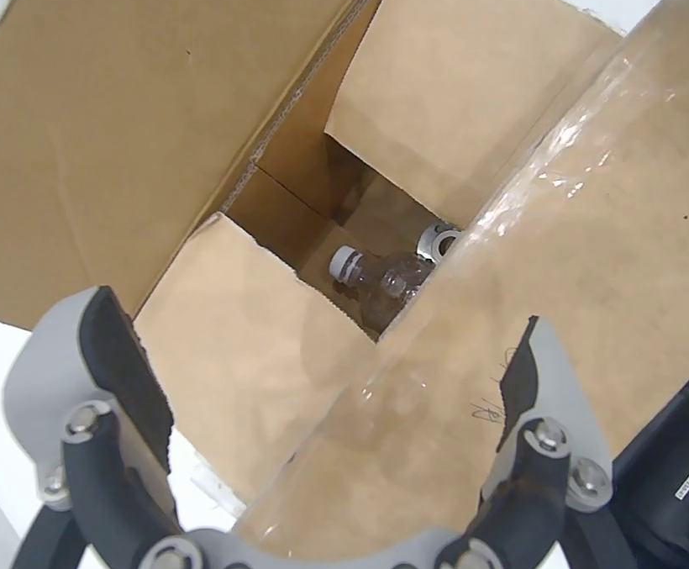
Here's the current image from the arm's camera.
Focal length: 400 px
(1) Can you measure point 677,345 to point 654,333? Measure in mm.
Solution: 10
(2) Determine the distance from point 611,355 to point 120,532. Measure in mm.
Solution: 184
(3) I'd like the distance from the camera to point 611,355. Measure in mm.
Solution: 169
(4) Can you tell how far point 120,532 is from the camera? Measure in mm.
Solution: 60
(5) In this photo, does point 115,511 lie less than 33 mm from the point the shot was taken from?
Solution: nope
